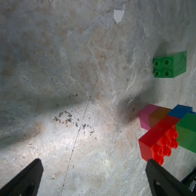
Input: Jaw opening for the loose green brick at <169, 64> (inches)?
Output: around 1.3 in
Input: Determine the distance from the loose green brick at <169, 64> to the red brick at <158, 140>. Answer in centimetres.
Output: around 11.1 cm
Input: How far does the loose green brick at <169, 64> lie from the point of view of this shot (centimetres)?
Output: around 16.9 cm
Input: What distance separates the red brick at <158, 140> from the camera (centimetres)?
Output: around 13.0 cm
